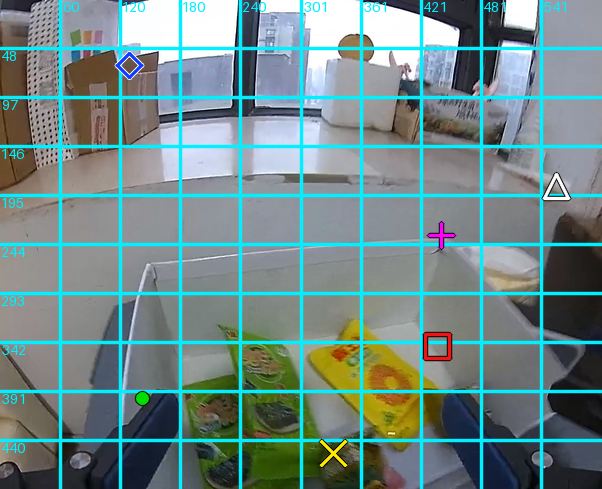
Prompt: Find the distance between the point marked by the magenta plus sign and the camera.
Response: about 49.6 centimetres

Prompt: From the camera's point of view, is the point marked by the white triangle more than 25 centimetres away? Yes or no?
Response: yes

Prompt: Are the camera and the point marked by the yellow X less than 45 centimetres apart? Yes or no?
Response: yes

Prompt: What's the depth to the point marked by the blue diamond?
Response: about 64.6 centimetres

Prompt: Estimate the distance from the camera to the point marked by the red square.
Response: about 31.9 centimetres

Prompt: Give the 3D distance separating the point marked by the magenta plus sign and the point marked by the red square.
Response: about 23.5 centimetres

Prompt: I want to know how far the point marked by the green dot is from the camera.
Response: about 16.0 centimetres

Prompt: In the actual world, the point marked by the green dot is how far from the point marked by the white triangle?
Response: about 84.5 centimetres

